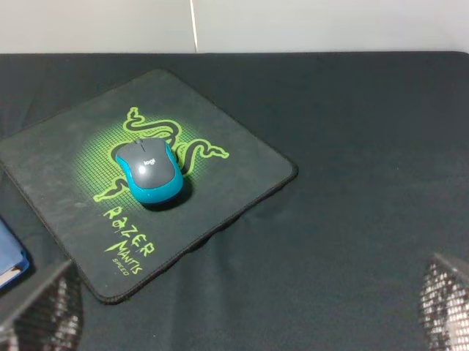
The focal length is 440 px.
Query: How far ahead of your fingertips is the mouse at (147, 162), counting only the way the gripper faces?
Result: About 32.6 centimeters along the axis.
